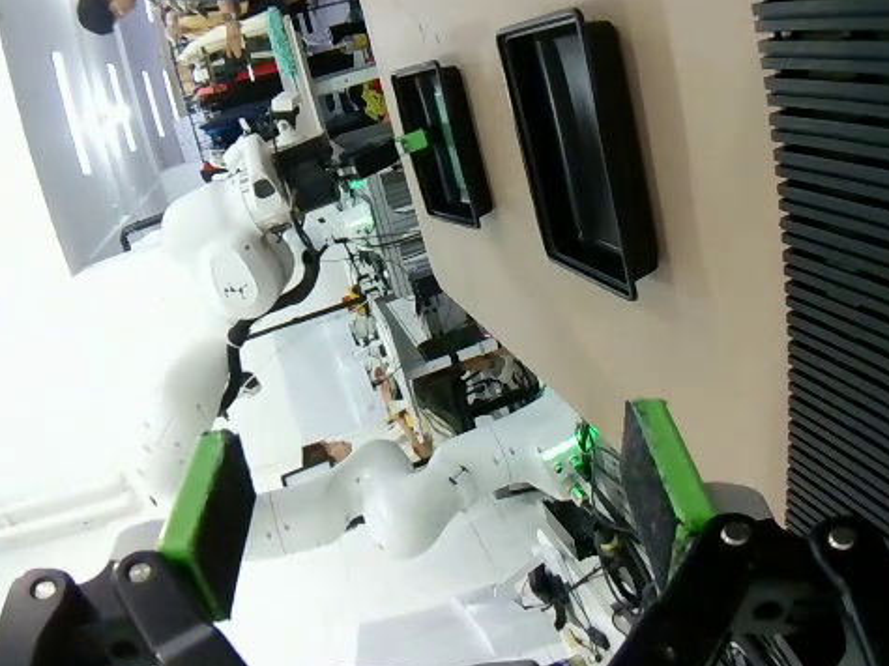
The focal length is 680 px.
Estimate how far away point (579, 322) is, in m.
0.617
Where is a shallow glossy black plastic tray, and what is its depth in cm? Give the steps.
Pixel: (429, 92)
Edges: (423, 64), (462, 225)
Apparent size = √((462 - 423)² + (225 - 64)²) = 166 px
Actual size ≈ 20.1 cm
Depth = focal length · actual size / apparent size = 680 · 20.1 / 166 = 82.3 cm
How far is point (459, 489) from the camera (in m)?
1.029
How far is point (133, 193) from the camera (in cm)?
561.6
